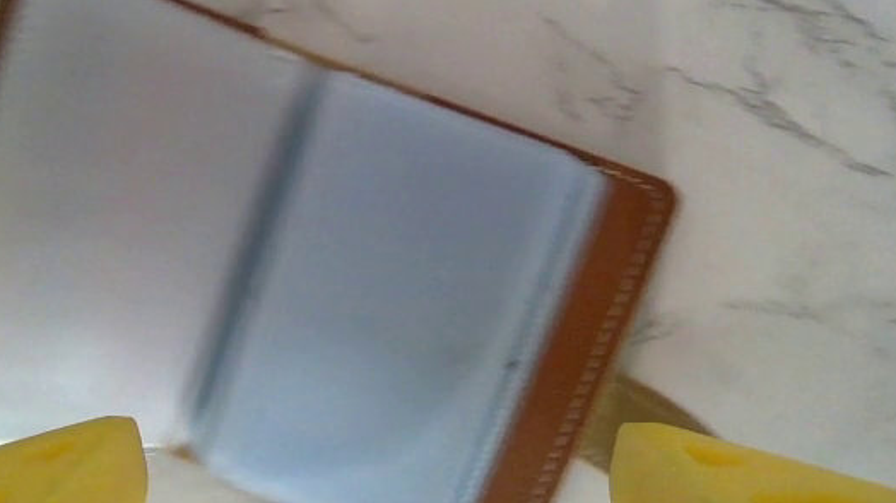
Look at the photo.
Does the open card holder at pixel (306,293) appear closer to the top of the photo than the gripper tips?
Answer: yes
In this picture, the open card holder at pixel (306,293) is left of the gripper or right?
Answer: left
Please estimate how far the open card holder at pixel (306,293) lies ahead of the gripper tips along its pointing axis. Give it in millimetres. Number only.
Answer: 55
